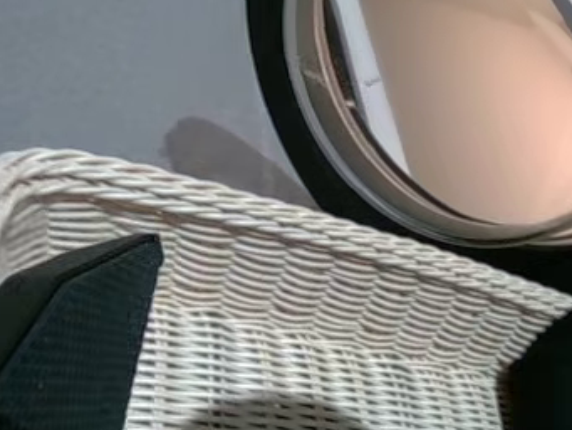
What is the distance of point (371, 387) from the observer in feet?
0.984

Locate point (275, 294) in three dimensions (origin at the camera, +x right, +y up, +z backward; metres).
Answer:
(-0.003, -0.033, -0.275)

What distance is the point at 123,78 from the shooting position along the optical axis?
0.802 m

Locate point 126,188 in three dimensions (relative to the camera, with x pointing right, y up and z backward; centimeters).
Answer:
(-5.4, 0.9, -23.5)

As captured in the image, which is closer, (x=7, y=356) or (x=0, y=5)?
(x=7, y=356)

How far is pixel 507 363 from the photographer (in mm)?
330

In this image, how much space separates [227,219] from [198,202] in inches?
0.48

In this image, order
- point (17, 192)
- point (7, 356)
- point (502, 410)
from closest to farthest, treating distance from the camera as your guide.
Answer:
point (7, 356) < point (17, 192) < point (502, 410)

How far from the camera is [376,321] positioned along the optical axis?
29.2 centimetres

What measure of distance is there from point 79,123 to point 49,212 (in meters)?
0.543

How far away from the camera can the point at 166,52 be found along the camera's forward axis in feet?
2.811

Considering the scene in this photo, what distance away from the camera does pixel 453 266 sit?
285mm

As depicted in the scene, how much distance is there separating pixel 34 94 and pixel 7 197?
1.865 feet

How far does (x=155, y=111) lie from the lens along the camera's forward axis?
2.591ft

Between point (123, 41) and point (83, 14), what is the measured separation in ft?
0.196

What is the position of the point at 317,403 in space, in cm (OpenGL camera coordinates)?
(1.4, -8.1, -28.6)

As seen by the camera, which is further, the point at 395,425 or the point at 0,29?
the point at 0,29

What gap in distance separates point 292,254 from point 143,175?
6.5 centimetres

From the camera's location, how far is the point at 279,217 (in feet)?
0.830

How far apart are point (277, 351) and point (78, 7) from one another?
0.694 metres

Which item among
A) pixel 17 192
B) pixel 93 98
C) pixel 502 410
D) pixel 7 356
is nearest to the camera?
pixel 7 356

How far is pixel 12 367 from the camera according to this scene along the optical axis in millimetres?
73
